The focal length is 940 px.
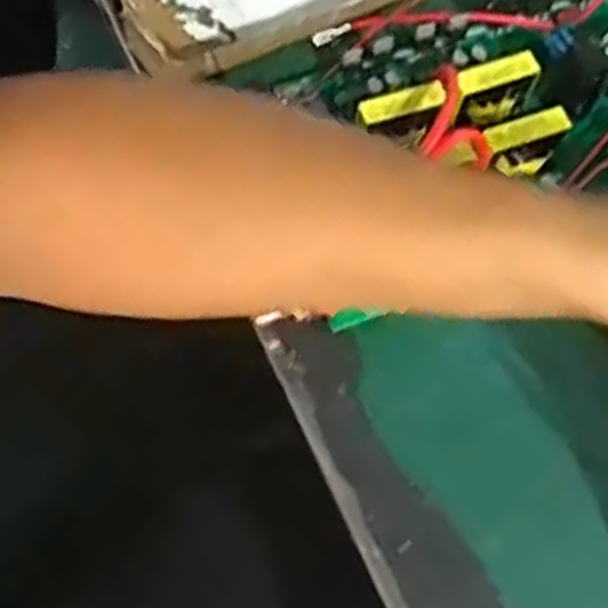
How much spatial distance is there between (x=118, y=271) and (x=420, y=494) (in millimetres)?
184

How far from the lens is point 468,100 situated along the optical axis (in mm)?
442

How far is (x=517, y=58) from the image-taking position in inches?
17.25

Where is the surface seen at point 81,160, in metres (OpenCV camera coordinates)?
(-0.068, -0.044, 0.283)

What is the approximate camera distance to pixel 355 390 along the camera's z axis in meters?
0.43

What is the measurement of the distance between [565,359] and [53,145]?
239mm

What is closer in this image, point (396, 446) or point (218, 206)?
point (218, 206)

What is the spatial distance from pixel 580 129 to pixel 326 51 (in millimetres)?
138

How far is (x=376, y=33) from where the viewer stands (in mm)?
467

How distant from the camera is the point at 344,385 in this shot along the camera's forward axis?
0.43m

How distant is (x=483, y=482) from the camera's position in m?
0.41

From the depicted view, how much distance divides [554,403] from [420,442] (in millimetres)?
60

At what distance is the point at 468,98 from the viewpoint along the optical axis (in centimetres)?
44.1

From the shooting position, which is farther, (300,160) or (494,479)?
(494,479)

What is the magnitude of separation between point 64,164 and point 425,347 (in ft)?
0.66

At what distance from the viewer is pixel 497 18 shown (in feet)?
1.55

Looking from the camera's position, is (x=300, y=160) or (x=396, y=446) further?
(x=396, y=446)

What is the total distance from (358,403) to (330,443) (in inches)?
0.85

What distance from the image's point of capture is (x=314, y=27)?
469 mm

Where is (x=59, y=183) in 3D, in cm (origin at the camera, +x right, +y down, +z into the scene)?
(-7.4, -3.7, 28.3)

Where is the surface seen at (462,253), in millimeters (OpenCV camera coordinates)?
(49, -16, 290)
